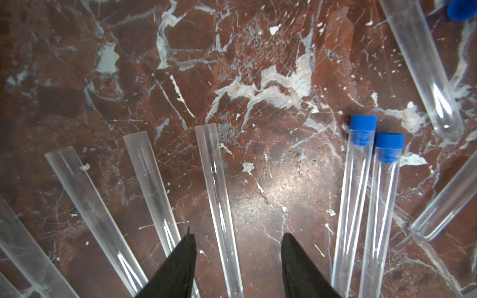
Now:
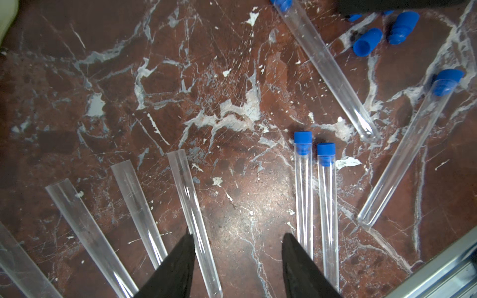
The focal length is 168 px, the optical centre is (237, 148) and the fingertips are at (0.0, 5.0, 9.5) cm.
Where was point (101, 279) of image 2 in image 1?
[107, 264]
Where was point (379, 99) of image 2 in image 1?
[466, 82]
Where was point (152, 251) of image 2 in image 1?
[165, 240]
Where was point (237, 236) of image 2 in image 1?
[264, 233]
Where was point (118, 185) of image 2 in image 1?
[130, 160]
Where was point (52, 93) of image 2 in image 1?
[54, 39]
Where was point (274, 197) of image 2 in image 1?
[314, 194]
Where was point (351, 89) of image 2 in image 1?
[439, 62]
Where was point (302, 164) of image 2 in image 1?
[355, 157]
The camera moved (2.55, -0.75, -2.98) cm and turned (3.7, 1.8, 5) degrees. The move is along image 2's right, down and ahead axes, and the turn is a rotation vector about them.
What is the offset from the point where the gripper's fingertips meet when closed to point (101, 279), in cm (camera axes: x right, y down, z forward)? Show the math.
Same point in image 1: (107, 264)
Lens distortion: small, but non-square pixels can throw off triangulation
Estimated depth ≈ 16.6 cm
Right of the camera ≈ -13.5 cm
Down from the camera ≈ 12.2 cm
From the fingertips = (right, down, depth) − fingertips = (-13.5, 12.2, 16.6) − (0.0, 5.0, 9.5) = (-13.5, 7.2, 7.1) cm
Between the fingers? no
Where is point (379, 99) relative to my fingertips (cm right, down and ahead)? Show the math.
Same point in image 1: (466, 82)
Lens distortion: small
With the camera's turn undone = (466, 82) rotated by (-3.7, -1.8, -5) degrees = (440, 79)
Shift in x = 440 − 379 = 61 px
Pixels from centre = 440 − 237 = 203 px
Depth = (focal length × move right − pixels from centre × move ahead) ÷ shift = (168 × 2.55 − 203 × (-2.98)) ÷ 61 = (428.4 − (-604.94)) ÷ 61 = 1033.34 ÷ 61 = 16.9 cm
Right of the camera ≈ 14.3 cm
Down from the camera ≈ -4.7 cm
From the fingertips = (right, down, depth) − fingertips = (14.3, -4.7, 16.9) − (0.0, 5.0, 9.5) = (14.3, -9.7, 7.4) cm
Between the fingers? no
